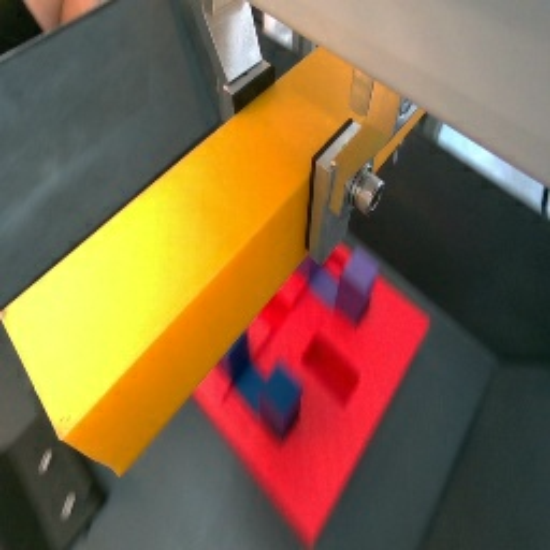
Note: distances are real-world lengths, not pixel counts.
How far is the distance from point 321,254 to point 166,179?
2.56 inches

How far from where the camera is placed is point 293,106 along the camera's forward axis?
0.471ft

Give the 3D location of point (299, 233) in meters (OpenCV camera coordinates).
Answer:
(0.013, -0.013, 0.139)

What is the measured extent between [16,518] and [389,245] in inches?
19.78

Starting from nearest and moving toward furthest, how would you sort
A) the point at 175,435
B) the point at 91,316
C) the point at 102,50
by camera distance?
1. the point at 91,316
2. the point at 175,435
3. the point at 102,50

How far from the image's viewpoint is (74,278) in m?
0.10

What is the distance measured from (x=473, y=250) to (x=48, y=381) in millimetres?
435

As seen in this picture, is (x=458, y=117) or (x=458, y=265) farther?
(x=458, y=265)

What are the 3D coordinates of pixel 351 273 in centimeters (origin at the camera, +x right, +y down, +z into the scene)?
(8.8, -0.1, 35.9)

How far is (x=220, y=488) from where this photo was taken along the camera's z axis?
370 millimetres

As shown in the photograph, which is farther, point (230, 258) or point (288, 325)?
point (288, 325)

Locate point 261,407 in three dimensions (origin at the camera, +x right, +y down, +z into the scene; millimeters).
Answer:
(-8, 97, 328)

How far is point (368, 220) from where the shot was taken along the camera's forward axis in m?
0.49

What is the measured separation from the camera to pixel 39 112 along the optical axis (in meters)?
0.48

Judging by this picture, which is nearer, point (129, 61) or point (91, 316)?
point (91, 316)

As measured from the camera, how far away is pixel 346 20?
0.225 feet

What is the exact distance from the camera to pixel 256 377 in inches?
14.93

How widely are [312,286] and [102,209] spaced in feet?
1.14

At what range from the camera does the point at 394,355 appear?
0.38 metres

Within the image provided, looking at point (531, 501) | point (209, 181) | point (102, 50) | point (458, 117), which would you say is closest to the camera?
point (458, 117)

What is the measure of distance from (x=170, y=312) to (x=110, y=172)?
50.7 cm

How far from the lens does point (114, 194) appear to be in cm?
53.9

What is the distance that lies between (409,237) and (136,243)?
416 mm
